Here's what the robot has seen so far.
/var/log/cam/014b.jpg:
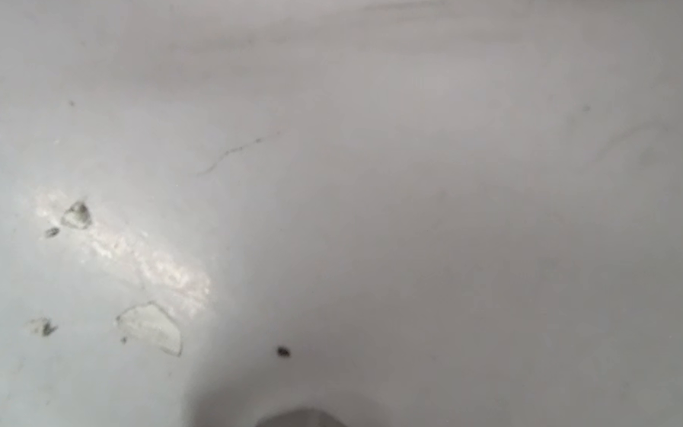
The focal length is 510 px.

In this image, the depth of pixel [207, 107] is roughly 8 cm.
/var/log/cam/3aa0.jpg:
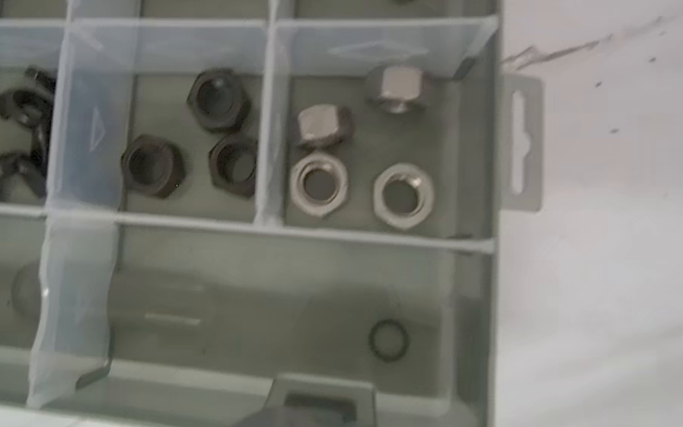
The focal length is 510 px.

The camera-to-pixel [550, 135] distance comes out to 22 cm.
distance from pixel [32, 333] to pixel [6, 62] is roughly 12 cm
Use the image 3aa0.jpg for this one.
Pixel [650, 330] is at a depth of 22 cm.
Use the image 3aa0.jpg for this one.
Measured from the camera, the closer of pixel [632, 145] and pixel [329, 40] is pixel [329, 40].
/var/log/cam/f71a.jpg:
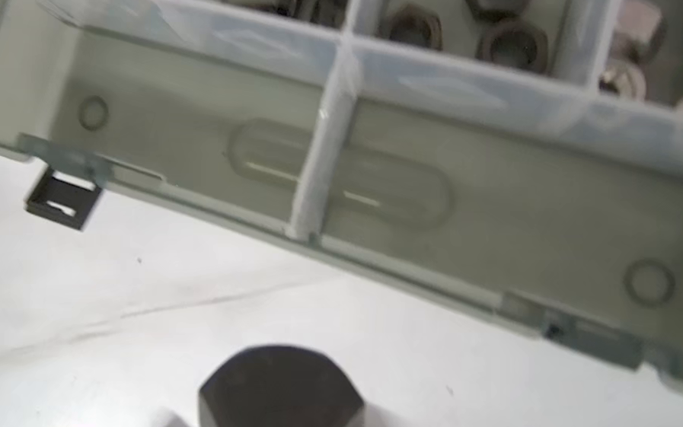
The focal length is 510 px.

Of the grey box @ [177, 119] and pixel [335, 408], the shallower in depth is pixel [335, 408].
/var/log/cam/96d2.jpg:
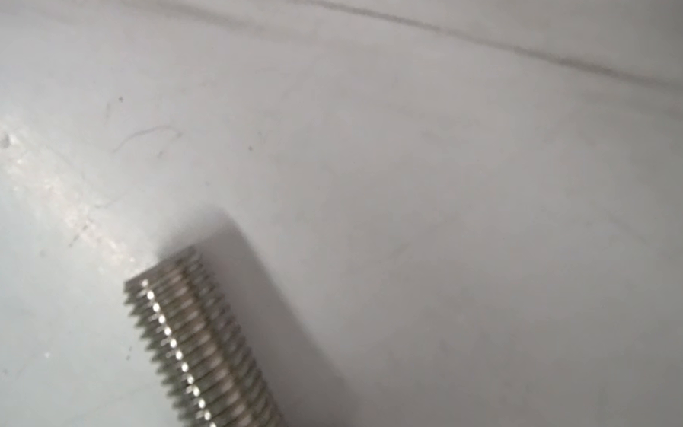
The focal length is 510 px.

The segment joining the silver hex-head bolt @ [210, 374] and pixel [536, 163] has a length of 6 cm.
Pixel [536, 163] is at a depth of 9 cm.
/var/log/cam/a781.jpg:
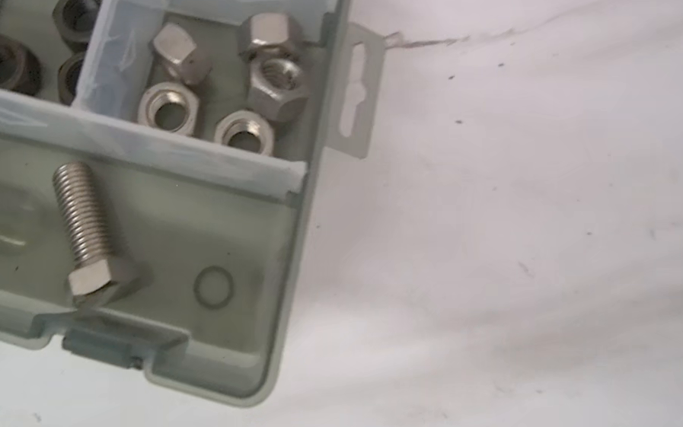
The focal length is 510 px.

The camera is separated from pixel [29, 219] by 19 cm.
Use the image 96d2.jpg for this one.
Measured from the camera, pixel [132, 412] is 10 cm away.
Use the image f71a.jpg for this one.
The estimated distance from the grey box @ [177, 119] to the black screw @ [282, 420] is 18 cm.
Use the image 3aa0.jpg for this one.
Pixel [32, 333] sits 22 cm from the camera.
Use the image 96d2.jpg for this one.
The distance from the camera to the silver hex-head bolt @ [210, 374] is 8 cm.
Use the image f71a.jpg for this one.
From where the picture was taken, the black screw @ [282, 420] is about 8 cm away.
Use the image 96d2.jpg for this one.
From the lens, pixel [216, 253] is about 9 cm away.
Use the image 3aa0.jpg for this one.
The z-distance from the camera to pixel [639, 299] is 22 cm.
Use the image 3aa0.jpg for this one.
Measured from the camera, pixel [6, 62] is 21 cm away.
